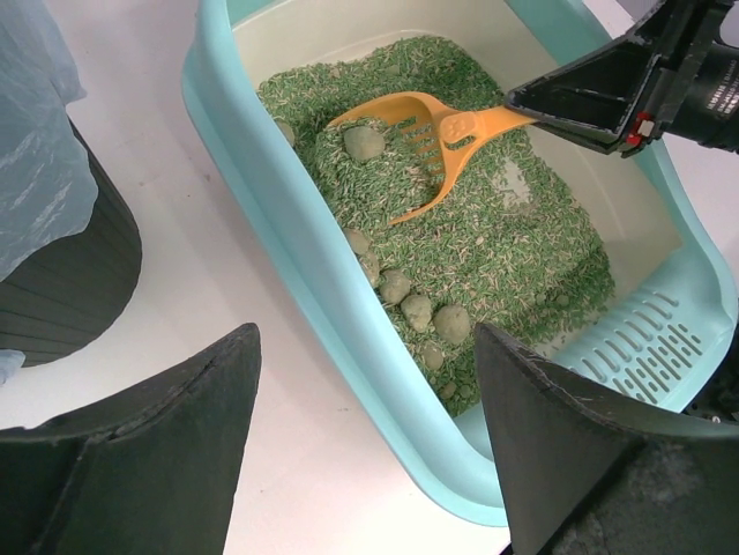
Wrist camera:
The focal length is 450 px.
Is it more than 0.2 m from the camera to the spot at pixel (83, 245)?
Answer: yep
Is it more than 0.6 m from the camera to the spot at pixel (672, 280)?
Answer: nope
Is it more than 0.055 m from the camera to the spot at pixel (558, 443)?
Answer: yep
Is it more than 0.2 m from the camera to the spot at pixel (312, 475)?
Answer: yep
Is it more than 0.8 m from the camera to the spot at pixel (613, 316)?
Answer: nope
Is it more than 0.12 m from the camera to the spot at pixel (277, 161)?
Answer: yep
